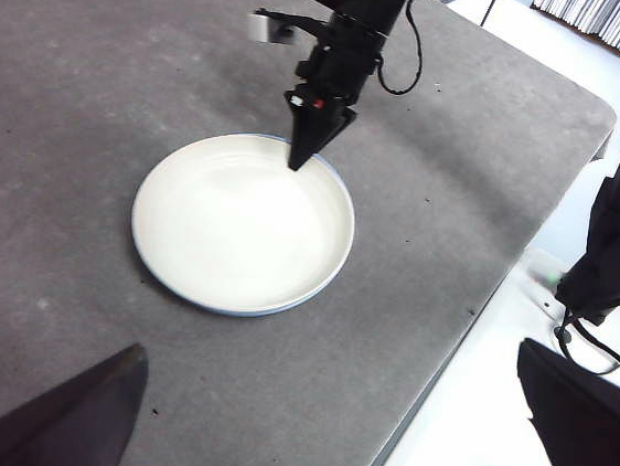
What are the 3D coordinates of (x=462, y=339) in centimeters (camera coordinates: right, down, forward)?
(15.6, 10.9, 50.6)

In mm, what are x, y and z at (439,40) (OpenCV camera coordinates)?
(237, -353, 911)

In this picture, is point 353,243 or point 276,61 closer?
point 353,243

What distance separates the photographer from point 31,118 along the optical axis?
57.0 cm

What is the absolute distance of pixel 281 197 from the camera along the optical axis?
56.2 centimetres

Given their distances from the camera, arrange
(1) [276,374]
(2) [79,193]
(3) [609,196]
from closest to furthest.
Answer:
(1) [276,374]
(3) [609,196]
(2) [79,193]

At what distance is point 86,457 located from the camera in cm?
9.9

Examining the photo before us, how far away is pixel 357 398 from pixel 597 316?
0.28 m

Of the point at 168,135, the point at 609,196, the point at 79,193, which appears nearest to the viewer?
the point at 609,196

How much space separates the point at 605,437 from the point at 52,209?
514 millimetres

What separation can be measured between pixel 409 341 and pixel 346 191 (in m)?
0.18

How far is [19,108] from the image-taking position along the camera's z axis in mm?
576

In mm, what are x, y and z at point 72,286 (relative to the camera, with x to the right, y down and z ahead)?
(-207, 47, 451)

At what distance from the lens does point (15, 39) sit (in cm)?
65.2

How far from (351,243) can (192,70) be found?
35.0cm

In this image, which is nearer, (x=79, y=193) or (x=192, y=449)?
(x=192, y=449)

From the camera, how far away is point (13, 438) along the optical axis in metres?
0.08

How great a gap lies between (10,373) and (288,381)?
0.21 meters

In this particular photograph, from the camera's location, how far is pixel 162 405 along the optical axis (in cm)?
40.2

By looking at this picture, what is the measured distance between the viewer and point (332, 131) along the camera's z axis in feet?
1.68

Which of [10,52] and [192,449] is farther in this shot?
[10,52]

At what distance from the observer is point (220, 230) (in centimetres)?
51.5

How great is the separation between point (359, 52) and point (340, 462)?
356 millimetres
